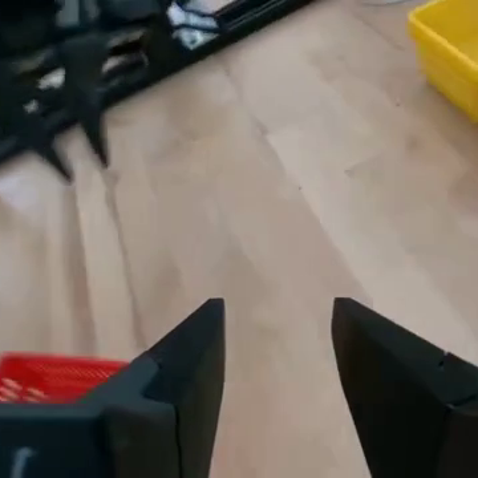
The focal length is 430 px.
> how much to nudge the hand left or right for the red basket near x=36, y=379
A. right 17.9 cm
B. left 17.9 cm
B
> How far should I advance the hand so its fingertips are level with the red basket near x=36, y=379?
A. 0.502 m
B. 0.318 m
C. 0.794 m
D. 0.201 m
D
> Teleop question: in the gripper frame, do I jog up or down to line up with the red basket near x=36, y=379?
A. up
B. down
B
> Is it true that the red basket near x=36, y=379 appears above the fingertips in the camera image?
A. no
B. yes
A
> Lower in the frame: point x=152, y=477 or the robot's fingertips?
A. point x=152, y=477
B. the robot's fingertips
A
